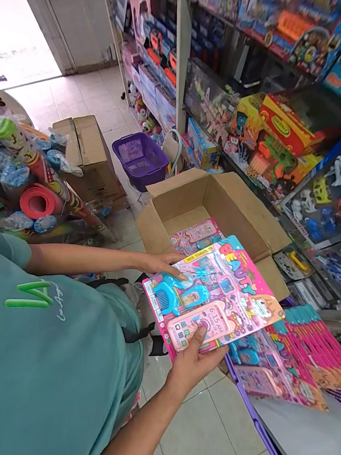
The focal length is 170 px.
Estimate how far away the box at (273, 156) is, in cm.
65.3
